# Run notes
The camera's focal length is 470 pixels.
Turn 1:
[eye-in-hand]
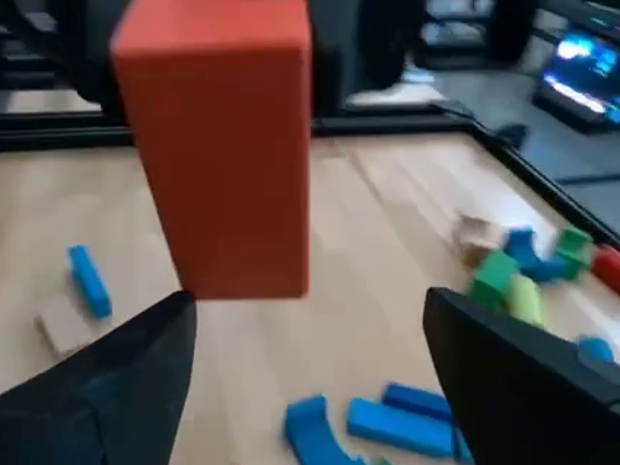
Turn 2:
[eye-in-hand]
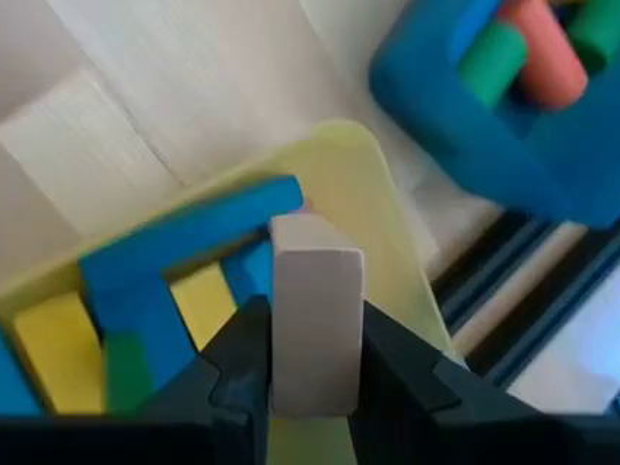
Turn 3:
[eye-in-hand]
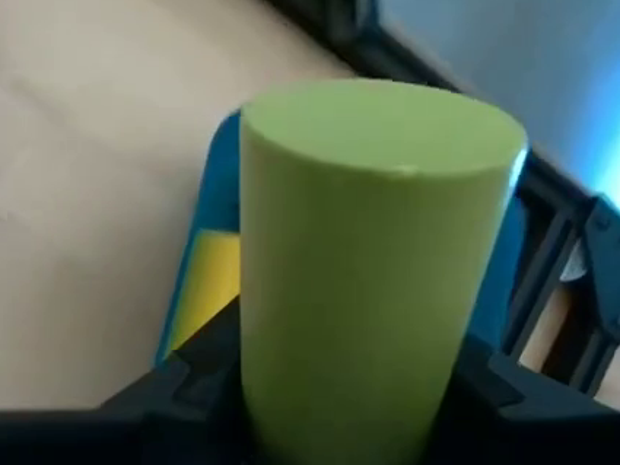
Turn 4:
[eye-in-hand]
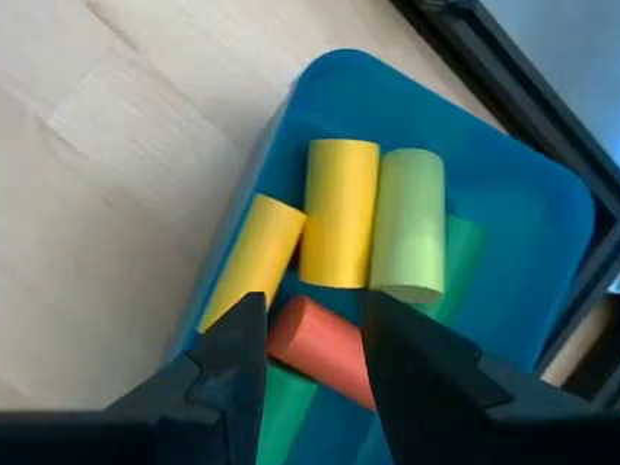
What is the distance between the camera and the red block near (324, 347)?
0.198 m

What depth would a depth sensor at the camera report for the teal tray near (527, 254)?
0.205 m

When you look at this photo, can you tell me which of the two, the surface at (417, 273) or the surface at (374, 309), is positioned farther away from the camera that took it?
The surface at (417, 273)

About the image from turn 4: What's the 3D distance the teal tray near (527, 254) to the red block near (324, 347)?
0.092 m

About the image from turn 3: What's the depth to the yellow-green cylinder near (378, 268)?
0.055 m

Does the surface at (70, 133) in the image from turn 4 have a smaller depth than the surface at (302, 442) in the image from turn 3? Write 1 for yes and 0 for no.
0

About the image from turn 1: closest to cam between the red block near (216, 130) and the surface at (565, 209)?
The red block near (216, 130)

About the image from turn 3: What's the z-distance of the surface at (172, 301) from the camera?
0.208 m

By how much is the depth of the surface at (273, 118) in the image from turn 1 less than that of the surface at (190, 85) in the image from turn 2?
0.125 m

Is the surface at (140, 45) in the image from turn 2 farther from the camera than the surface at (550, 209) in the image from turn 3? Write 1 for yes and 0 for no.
0

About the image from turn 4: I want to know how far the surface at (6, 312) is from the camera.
0.183 m

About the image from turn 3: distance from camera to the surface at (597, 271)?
0.274 m

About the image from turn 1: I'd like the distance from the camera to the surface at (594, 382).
0.068 m

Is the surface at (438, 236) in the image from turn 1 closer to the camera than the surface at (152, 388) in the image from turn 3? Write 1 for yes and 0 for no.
0

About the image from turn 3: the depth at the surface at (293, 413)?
0.068 m

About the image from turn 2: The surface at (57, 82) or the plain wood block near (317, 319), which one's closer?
The plain wood block near (317, 319)

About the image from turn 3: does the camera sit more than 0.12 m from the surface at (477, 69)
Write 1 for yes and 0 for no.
1

